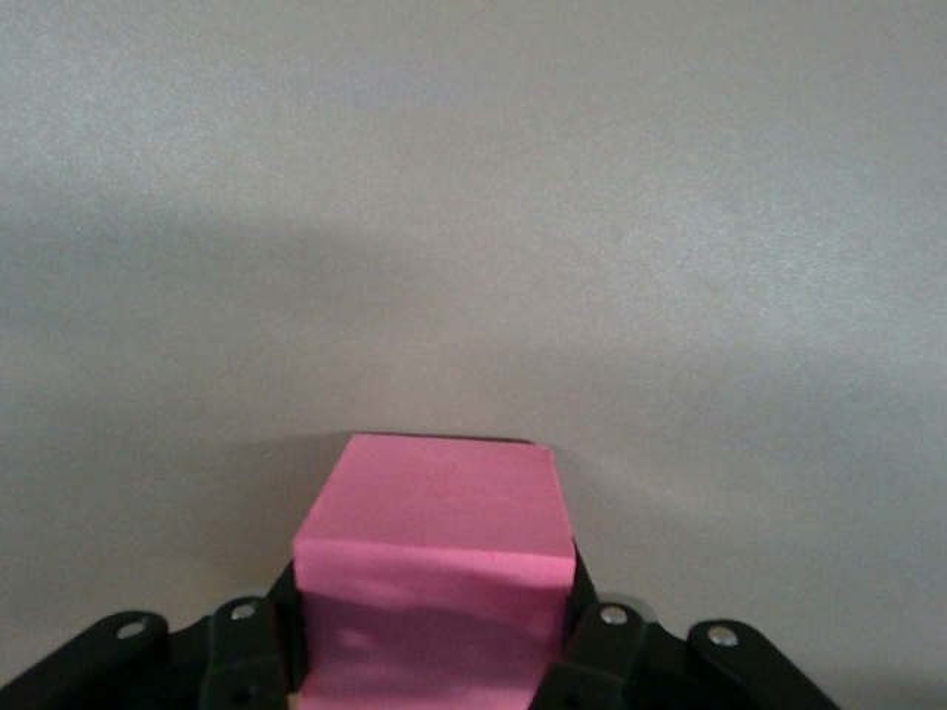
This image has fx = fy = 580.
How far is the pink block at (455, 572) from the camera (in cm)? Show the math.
Physical span ≈ 5.8 cm
Opposite edges: (296, 572), (573, 572)
Apparent span = 573 - 296 = 277 px
Depth = focal length × physical span / apparent span = 580 × 5.8 / 277 = 12.1 cm
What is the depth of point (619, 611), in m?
0.12
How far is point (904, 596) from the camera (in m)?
0.19
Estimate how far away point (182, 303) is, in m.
0.17
